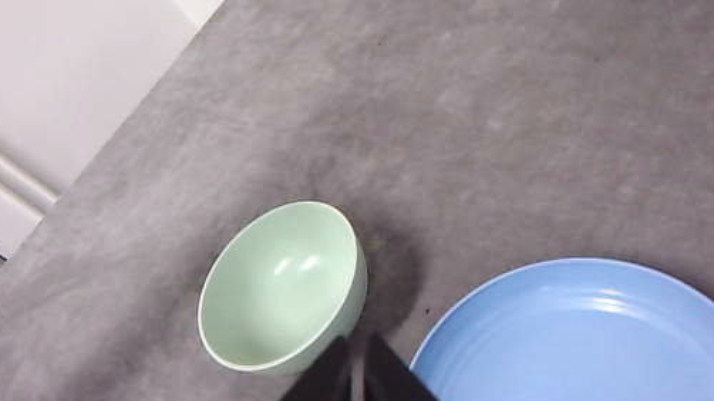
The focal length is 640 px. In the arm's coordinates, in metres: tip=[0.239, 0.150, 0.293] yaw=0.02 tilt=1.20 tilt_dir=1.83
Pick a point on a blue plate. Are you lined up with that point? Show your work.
Blue plate: at (606, 397)
Where the gripper would land if it went straight down: below the image
Offset right in the image ~ 0.008 m
Offset up in the image ~ 0.106 m
Image right, in the arm's axes = (cos(yaw), sin(yaw)) = (cos(0.02), sin(0.02)) = (1.000, 0.020)
Image up, in the arm's axes = (-sin(yaw), cos(yaw)) = (-0.020, 1.000)
Move = offset right * image right + offset up * image up = 0.008 * (1.000, 0.020) + 0.106 * (-0.020, 1.000) = (0.006, 0.106) m
New position = tip + move = (0.239, 0.150) + (0.006, 0.106) = (0.245, 0.256) m
Length of the move = sqrt(0.006**2 + 0.106**2) = 0.106 m
Lined up (within 0.02 m)? 0.106 >= 0.02, so no
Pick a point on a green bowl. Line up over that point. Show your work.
Green bowl: at (282, 285)
Where the gripper would land if it went straight down: below the image
Offset right in the image ~ -0.211 m
Offset up in the image ~ 0.250 m
Image right, in the arm's axes = (cos(yaw), sin(yaw)) = (cos(0.02), sin(0.02)) = (1.000, 0.020)
Image up, in the arm's axes = (-sin(yaw), cos(yaw)) = (-0.020, 1.000)
Move = offset right * image right + offset up * image up = -0.211 * (1.000, 0.020) + 0.250 * (-0.020, 1.000) = (-0.216, 0.246) m
New position = tip + move = (0.239, 0.150) + (-0.216, 0.246) = (0.023, 0.396) m
Length of the move = sqrt((-0.216)**2 + 0.246**2) = 0.327 m
Lined up already (within 0.02 m)? 0.327 >= 0.02, so no
